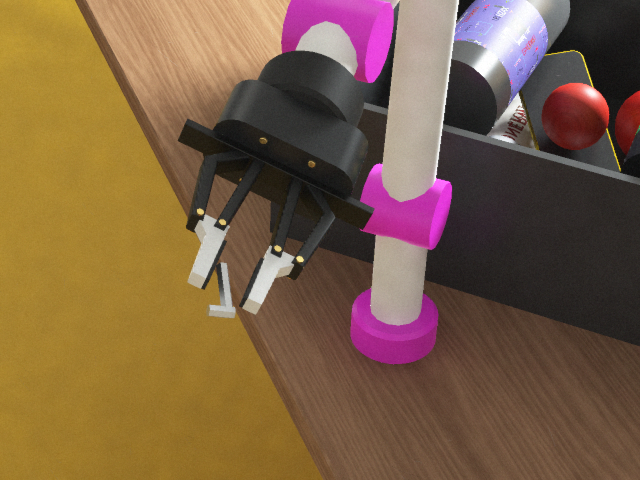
Quick sanity check: the spot at (x=603, y=89) more than 1m out from the camera?
=> Yes.
So how far away from us is the spot at (x=178, y=316) in this picture? Tell me briefly.
=> It's roughly 2.45m from the lens.
Quick check: how far is the hex key at (x=225, y=295) from the spot at (x=331, y=250)? Tell me briefly.
=> Best guess: 0.58m.
Compute the depth of the hex key at (x=225, y=295) in camera coordinates. Tell me briefly.
=> It's 0.92m away.
